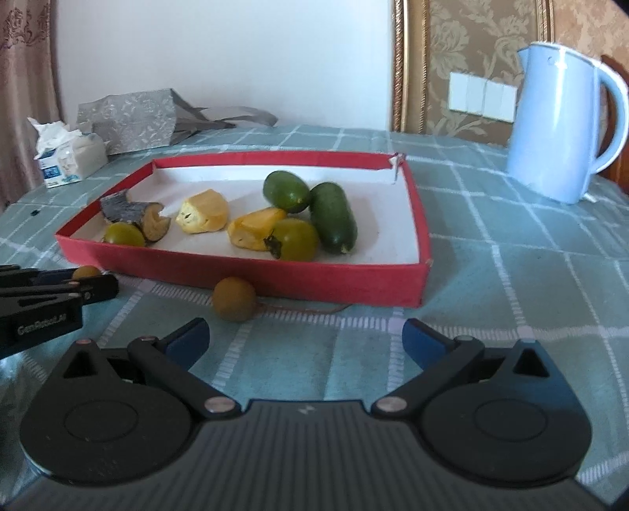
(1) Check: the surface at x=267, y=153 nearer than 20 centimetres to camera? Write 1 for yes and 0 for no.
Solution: 0
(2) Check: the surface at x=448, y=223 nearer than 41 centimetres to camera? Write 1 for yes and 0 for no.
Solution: 1
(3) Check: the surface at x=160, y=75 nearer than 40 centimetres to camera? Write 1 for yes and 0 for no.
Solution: 0
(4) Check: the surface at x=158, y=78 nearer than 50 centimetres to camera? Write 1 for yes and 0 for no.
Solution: 0
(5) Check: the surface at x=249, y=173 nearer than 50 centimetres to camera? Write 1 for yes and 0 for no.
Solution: 1
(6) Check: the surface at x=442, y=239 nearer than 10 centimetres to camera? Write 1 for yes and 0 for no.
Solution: 0
